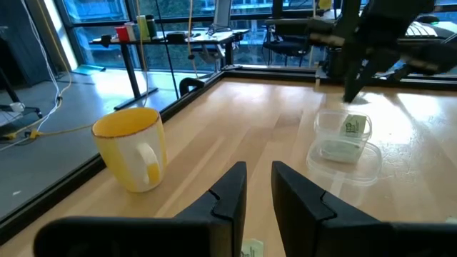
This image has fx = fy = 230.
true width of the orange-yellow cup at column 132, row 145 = 0.08 m
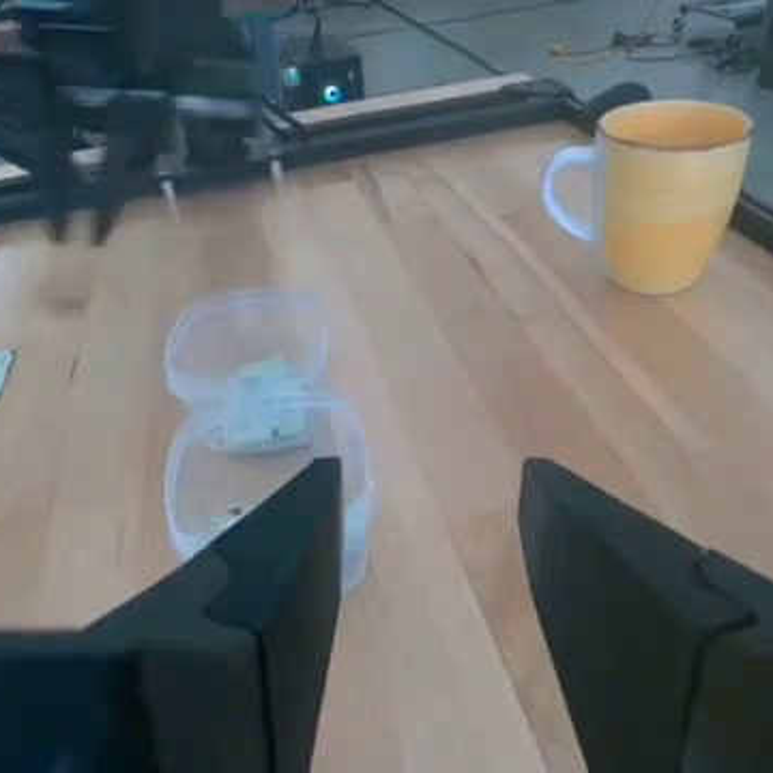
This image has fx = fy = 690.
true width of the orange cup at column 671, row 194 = 0.10 m
